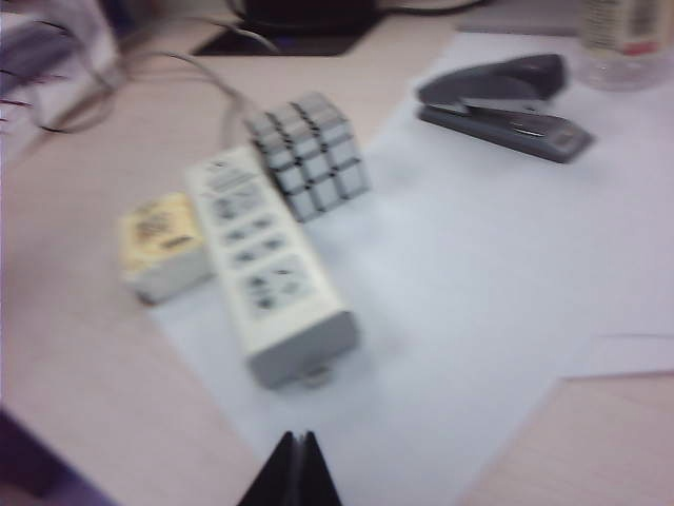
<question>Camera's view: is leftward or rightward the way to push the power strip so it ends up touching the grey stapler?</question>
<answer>rightward</answer>
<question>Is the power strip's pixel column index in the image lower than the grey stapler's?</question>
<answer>yes</answer>
